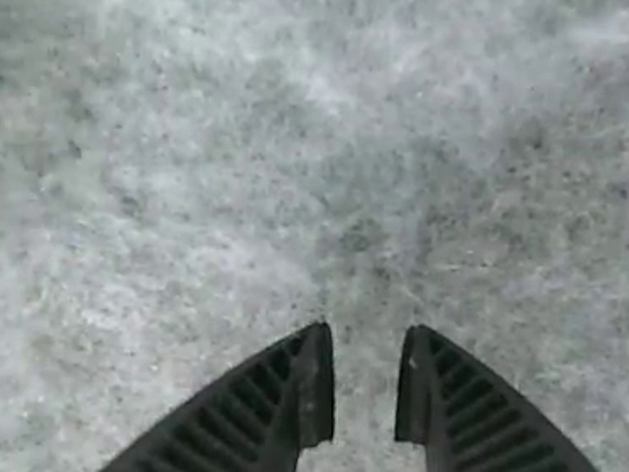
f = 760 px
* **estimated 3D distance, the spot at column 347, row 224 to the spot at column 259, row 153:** 20 millimeters
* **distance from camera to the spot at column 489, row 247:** 134 millimeters
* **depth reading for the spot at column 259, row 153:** 134 millimeters
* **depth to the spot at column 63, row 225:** 138 millimeters
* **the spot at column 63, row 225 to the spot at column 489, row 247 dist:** 75 millimeters
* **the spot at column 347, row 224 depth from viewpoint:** 134 millimeters
